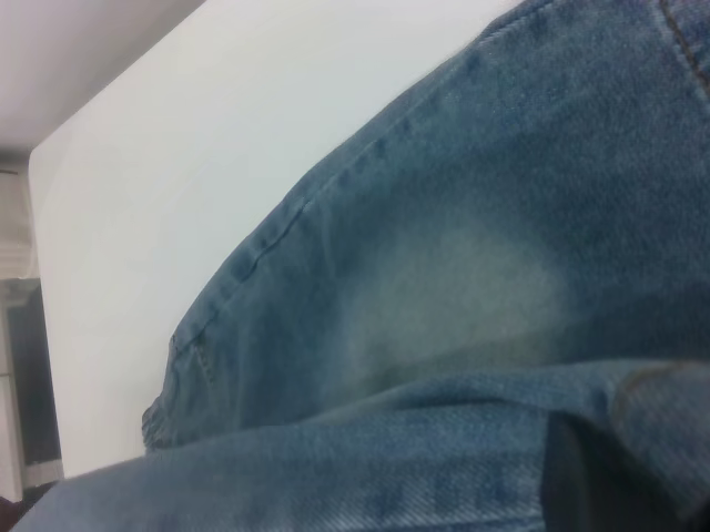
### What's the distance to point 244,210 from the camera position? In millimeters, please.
443 mm

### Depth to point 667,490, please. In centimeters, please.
11.2 cm

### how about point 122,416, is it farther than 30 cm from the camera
Yes

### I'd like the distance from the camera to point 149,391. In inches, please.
22.7 in

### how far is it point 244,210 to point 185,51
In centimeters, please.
14.4 cm

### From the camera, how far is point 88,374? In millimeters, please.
681 mm

